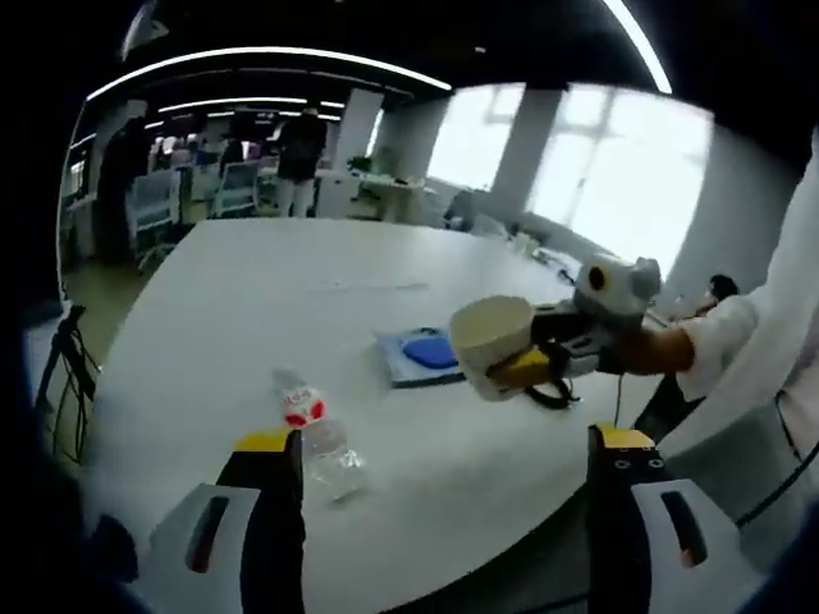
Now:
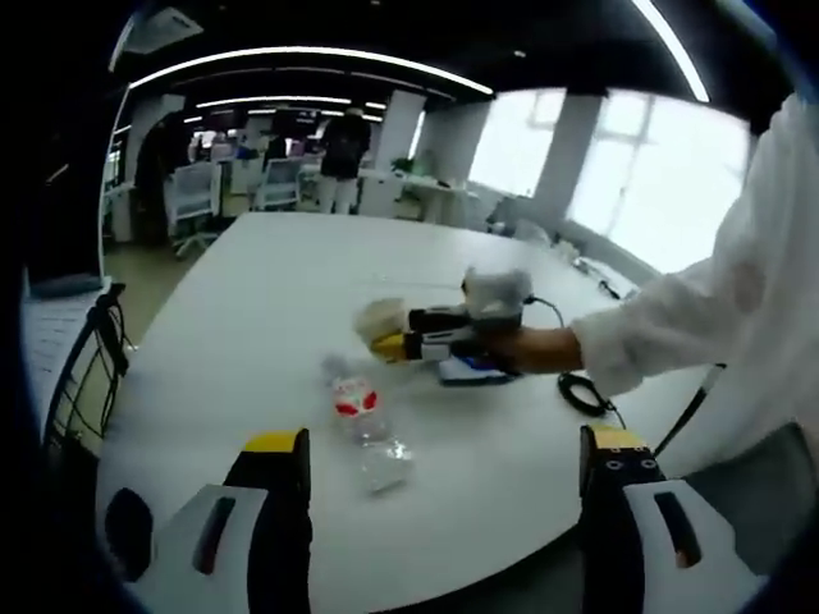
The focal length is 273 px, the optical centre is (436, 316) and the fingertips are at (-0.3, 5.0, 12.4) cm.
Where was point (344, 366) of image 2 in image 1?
[297, 376]
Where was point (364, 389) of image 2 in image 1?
[310, 398]
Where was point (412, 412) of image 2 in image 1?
[365, 418]
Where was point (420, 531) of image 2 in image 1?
[383, 538]
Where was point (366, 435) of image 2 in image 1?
[315, 445]
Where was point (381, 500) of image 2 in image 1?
[344, 509]
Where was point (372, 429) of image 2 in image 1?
[320, 439]
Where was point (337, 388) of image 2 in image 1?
[285, 399]
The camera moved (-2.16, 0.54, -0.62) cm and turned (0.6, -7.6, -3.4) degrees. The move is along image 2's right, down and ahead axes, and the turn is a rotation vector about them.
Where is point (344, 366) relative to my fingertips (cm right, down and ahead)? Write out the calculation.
Same point in image 1: (297, 376)
Lens distortion: too large to triangulate
Depth ≈ 31.5 cm
Right of the camera ≈ -11.1 cm
Down from the camera ≈ 6.1 cm
From the fingertips = (right, down, depth) − fingertips = (-11.1, 6.1, 31.5) − (-0.3, 5.0, 12.4) = (-10.8, 1.1, 19.1) cm
Is that point where the fingertips would close? no
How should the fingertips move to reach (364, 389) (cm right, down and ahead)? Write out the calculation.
Same point in image 1: (310, 398)
Lens distortion: too large to triangulate
Depth ≈ 27.8 cm
Right of the camera ≈ -7.7 cm
Down from the camera ≈ 7.9 cm
From the fingertips = (right, down, depth) − fingertips = (-7.7, 7.9, 27.8) − (-0.3, 5.0, 12.4) = (-7.4, 2.9, 15.4) cm
Is that point where the fingertips would close? no
